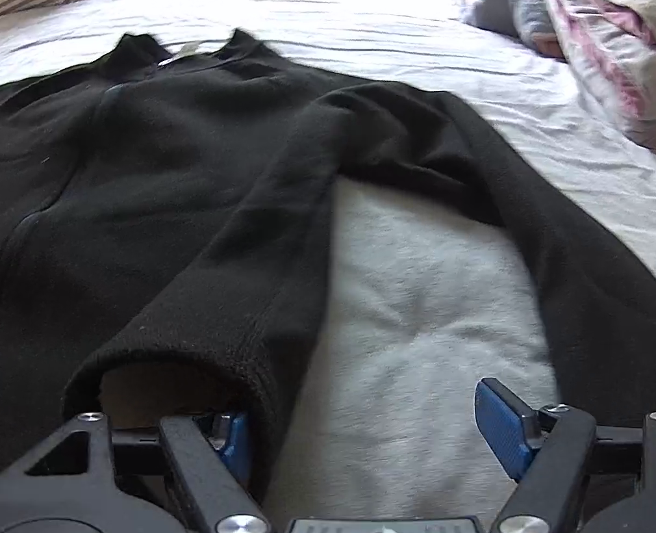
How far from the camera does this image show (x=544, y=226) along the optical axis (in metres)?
0.249

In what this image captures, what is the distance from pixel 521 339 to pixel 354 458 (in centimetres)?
11.0

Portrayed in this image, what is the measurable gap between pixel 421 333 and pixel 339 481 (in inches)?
3.52

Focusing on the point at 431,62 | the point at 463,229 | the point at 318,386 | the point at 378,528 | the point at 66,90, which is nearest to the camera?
the point at 378,528

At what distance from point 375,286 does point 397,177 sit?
107 millimetres

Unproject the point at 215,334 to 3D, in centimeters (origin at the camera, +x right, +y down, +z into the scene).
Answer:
(-3.8, 2.2, 15.6)

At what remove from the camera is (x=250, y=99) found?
408 millimetres

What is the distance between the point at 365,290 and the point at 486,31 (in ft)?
2.486

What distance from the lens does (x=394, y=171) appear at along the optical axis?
332 millimetres

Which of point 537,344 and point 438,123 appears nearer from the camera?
point 537,344

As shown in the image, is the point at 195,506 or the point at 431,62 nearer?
the point at 195,506

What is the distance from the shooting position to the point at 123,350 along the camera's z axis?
138 mm

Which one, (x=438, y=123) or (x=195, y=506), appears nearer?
(x=195, y=506)

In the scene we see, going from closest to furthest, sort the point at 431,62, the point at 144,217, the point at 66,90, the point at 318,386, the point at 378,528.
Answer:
the point at 378,528 → the point at 318,386 → the point at 144,217 → the point at 66,90 → the point at 431,62

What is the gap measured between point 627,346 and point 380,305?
12.9 cm

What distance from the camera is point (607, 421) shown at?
0.175 meters

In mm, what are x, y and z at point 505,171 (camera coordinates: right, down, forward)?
(116, -63, 298)

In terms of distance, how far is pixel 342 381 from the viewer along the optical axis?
21.0cm

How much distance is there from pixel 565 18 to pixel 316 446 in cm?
69.5

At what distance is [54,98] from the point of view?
0.420m

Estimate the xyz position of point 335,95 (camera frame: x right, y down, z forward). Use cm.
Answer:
(0.4, -13.8, 37.3)

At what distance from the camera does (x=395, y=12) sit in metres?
0.826

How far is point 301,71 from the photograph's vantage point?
0.478m
